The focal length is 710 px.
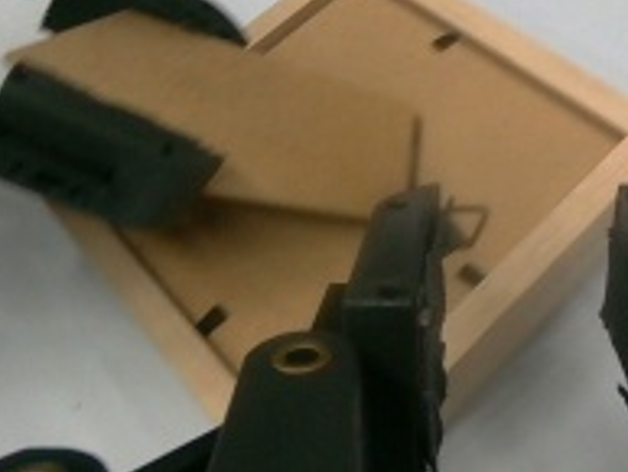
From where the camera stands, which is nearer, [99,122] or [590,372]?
[99,122]

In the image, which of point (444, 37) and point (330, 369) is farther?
point (444, 37)

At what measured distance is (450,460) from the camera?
0.17m

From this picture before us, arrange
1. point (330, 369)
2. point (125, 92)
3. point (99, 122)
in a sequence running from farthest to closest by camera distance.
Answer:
point (125, 92) > point (99, 122) > point (330, 369)

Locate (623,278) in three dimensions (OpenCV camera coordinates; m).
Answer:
(0.042, 0.006, 0.090)

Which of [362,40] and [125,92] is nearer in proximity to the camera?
[125,92]

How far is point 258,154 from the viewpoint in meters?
0.16

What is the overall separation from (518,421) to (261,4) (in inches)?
7.88

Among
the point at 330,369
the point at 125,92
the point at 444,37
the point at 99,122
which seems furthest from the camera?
the point at 444,37

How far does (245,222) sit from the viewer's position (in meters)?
0.18

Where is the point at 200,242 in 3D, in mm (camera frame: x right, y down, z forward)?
(-26, 1, 177)

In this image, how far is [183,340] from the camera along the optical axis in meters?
0.16

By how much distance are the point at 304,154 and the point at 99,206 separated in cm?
4.3

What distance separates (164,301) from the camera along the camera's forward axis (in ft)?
0.55

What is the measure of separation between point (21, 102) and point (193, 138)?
1.14 inches

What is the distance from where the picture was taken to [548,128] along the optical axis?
6.43 inches

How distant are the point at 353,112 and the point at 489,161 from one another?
3.5cm

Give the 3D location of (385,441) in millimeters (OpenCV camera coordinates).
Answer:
(8, 23, 79)

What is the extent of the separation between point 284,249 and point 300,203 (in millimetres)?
17

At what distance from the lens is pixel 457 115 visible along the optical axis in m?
0.17

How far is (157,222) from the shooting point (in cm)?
15.0

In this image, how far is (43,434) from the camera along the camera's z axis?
0.624ft
